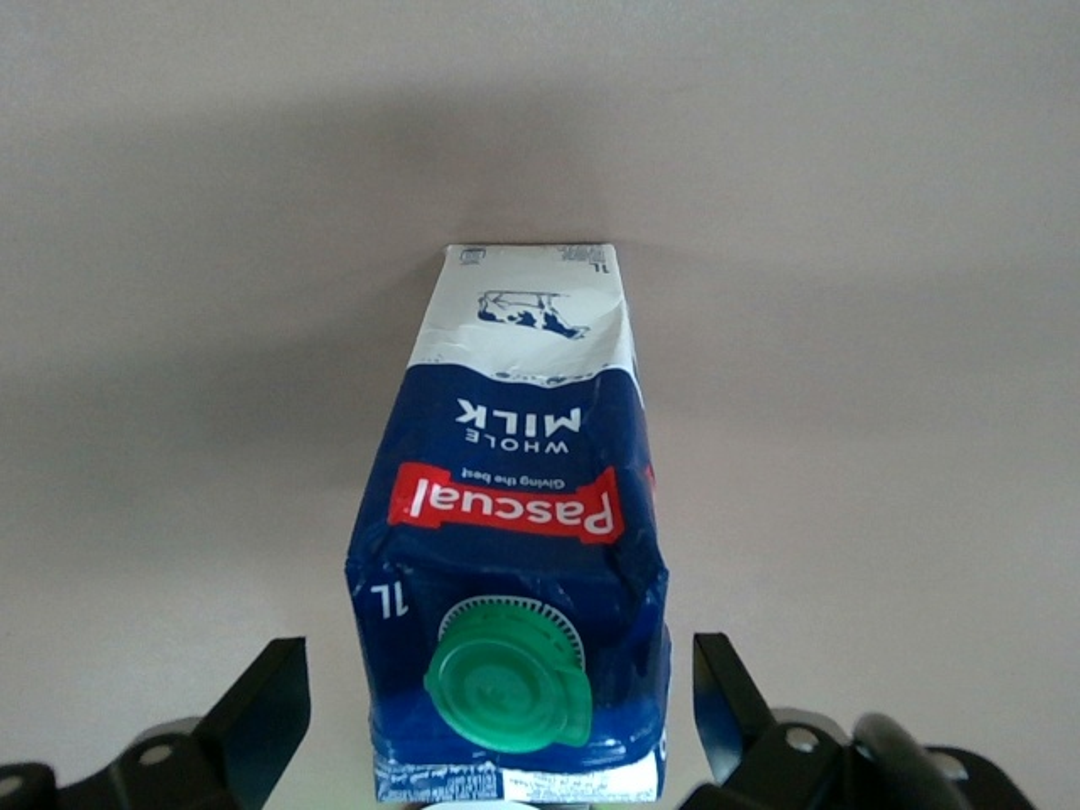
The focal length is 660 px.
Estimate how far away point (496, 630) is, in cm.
12.6
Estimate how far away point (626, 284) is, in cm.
29.9
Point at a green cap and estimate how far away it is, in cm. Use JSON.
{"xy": [508, 684], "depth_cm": 12.8}
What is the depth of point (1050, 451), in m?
0.349
